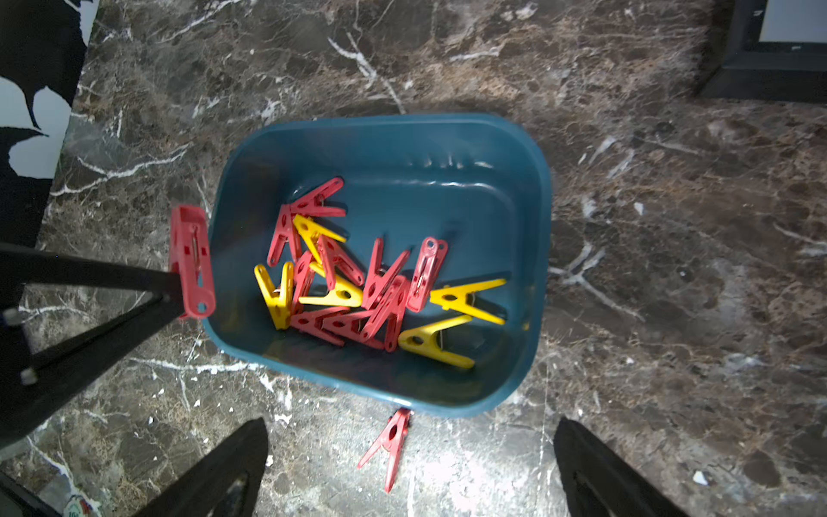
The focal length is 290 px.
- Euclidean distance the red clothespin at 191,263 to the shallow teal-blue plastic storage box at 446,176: 17.9 centimeters
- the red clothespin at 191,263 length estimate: 5.4 centimeters
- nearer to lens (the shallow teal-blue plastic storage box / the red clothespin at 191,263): the red clothespin
